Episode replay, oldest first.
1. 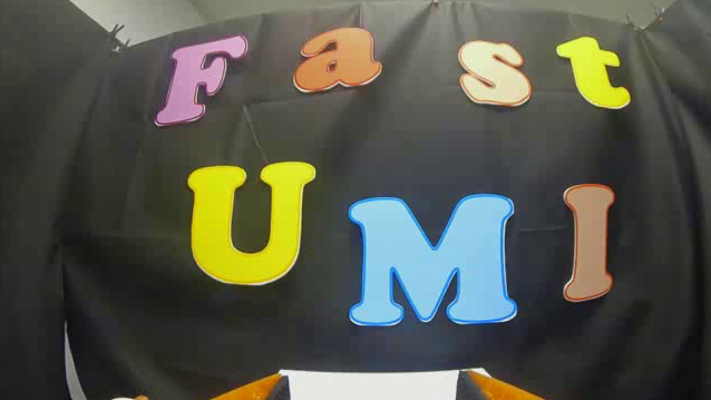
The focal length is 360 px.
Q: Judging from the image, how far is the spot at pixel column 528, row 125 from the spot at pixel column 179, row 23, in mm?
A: around 2380 mm
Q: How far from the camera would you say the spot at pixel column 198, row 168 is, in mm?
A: around 835 mm
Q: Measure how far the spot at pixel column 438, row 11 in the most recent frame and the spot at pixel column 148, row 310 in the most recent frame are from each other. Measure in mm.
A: around 1207 mm
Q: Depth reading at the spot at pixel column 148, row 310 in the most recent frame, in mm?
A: around 753 mm
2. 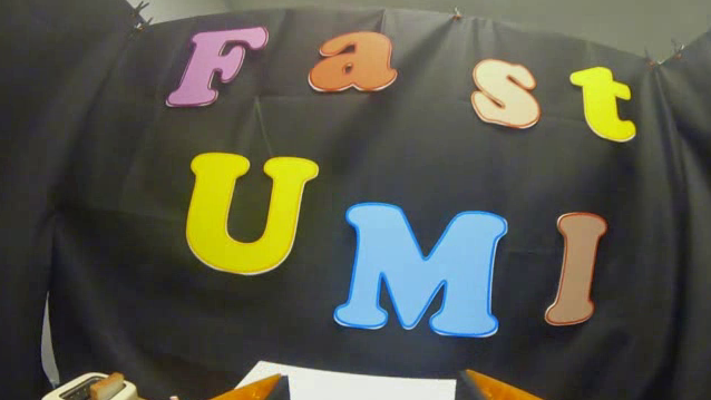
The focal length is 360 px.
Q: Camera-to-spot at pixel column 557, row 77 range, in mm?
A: around 860 mm
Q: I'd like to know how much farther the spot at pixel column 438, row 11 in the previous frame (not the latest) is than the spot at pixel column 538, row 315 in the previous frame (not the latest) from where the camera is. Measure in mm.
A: around 264 mm
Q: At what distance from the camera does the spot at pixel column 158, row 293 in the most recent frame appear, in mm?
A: around 754 mm
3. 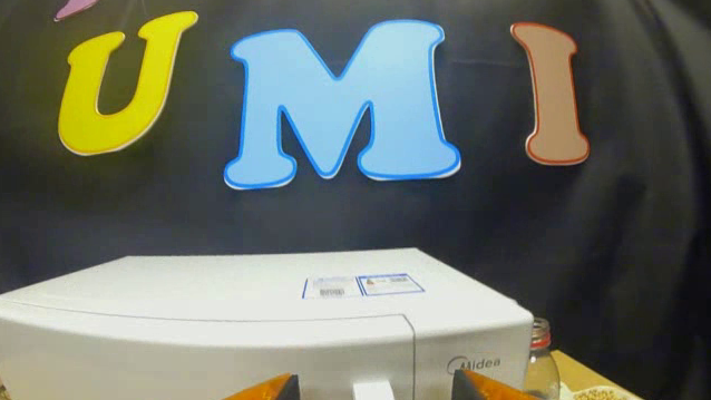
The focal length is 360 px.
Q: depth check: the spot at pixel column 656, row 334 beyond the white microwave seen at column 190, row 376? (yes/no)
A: yes
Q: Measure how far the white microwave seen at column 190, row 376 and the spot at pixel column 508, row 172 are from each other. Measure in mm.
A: around 516 mm
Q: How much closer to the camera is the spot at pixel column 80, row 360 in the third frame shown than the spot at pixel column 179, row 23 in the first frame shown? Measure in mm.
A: 1878 mm
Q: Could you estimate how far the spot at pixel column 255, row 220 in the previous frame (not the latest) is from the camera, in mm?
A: around 779 mm
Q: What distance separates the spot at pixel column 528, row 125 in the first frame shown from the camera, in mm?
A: around 771 mm
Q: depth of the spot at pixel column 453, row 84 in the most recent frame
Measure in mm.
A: around 530 mm
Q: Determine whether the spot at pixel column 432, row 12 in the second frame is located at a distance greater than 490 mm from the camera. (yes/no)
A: yes
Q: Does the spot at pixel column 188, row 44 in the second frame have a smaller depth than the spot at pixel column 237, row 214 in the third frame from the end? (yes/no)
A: no
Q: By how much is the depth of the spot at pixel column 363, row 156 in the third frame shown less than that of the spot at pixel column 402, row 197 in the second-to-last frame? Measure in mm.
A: 255 mm
